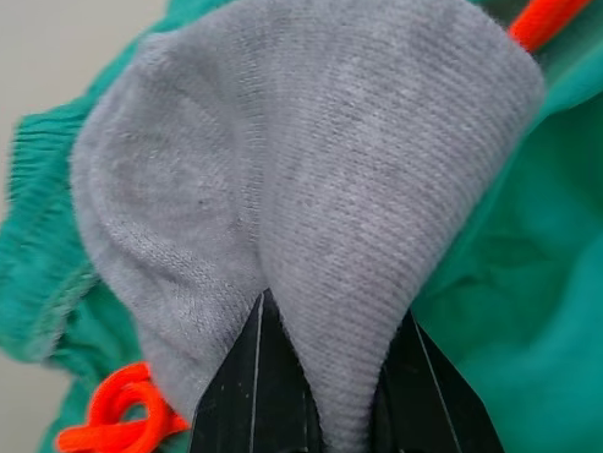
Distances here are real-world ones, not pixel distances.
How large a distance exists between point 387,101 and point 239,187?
1.84 inches

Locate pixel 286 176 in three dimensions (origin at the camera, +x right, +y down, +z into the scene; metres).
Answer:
(-0.002, -0.007, 0.069)

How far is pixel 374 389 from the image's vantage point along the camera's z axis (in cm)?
6.2

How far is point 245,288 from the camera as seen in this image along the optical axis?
0.309 feet

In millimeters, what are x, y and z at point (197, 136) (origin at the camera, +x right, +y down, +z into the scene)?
(-23, -20, 106)

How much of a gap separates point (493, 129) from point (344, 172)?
2.0 cm

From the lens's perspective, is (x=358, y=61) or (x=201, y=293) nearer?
(x=358, y=61)

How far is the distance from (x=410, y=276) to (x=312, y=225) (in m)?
0.014

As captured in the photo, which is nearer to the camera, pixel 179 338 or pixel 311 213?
pixel 311 213

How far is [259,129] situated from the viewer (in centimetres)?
9.0

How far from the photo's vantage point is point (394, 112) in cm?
6.1

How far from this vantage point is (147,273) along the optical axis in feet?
0.338

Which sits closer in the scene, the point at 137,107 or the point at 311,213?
the point at 311,213

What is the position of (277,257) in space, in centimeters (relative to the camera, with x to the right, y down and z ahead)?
(-0.3, 0.4, 6.8)

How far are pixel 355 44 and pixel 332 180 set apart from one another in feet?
0.060

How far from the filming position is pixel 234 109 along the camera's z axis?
0.098 metres

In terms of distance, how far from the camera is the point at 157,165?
0.108m

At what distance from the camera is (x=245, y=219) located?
0.325 feet

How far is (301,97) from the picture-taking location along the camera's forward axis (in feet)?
0.233

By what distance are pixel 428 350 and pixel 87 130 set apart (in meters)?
0.092

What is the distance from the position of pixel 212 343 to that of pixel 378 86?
0.058 m
